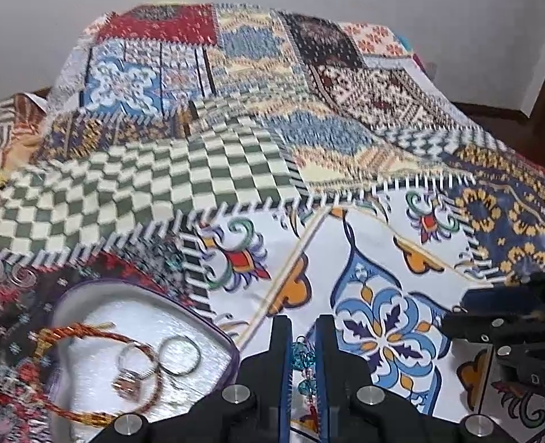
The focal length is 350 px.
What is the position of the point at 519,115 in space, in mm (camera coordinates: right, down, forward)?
(1633, -744, 1850)

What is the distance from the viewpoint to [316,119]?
15.65 inches

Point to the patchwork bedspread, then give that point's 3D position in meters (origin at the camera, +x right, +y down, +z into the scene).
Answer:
(214, 168), at (-0.043, -0.039, 0.256)

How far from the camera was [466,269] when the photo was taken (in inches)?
8.74

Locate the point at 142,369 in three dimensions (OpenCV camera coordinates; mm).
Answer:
(-64, 70, 150)

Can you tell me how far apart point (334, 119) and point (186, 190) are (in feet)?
0.746

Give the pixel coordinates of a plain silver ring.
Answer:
(182, 354)

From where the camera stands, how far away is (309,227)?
0.723 feet

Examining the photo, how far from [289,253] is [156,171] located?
0.404 feet

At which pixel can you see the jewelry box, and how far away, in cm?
[145, 373], 14.9 cm

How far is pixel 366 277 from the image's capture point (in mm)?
211

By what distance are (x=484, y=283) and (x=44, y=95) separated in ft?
3.310

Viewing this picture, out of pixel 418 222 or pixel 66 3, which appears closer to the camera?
pixel 418 222

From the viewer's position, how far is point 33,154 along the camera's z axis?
0.427 meters

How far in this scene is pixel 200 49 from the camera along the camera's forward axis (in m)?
0.586

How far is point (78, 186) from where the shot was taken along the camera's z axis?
9.76 inches

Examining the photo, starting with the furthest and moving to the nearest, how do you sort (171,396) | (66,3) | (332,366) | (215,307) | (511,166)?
1. (66,3)
2. (511,166)
3. (215,307)
4. (171,396)
5. (332,366)

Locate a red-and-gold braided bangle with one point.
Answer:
(77,373)

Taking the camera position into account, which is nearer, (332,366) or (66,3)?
(332,366)

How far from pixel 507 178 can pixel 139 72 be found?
53.4 centimetres

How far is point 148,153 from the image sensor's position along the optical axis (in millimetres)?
282
